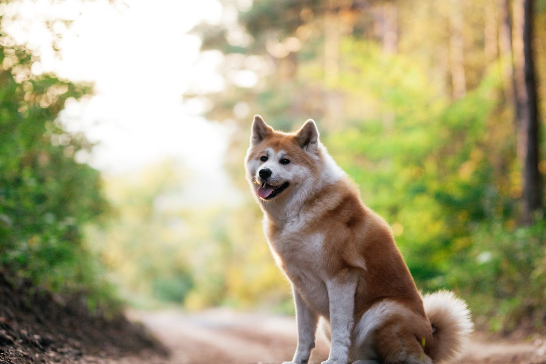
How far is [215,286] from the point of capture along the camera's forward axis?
32.7 metres

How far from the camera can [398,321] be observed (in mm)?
4101

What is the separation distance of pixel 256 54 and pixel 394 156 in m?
12.8

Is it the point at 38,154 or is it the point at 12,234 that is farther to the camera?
the point at 38,154

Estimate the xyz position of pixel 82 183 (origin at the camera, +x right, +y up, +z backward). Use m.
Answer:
(-3.17, -0.02, -8.66)

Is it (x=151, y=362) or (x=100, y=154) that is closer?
(x=151, y=362)

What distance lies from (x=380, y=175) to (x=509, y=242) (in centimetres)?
396

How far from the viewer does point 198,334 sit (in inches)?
582

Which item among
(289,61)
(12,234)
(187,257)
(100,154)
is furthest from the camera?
(187,257)

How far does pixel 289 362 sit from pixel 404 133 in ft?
33.2

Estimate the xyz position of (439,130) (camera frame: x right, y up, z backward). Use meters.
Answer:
(4.40, 1.36, -13.66)

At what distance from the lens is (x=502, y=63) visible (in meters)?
14.6

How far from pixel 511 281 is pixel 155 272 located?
108 feet

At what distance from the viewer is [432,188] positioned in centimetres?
1274

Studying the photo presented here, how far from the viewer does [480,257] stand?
991cm

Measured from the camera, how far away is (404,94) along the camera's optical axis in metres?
13.7

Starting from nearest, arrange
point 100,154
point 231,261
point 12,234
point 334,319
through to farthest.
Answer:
point 334,319
point 12,234
point 100,154
point 231,261

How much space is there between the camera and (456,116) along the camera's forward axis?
13.5 meters

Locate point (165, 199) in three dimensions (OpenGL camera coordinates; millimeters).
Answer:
(-9534, -1509, -46220)

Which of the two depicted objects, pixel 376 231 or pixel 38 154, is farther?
pixel 38 154

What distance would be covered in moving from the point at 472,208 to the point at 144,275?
3012 centimetres

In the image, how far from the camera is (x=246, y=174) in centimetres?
495

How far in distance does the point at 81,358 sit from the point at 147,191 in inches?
1584
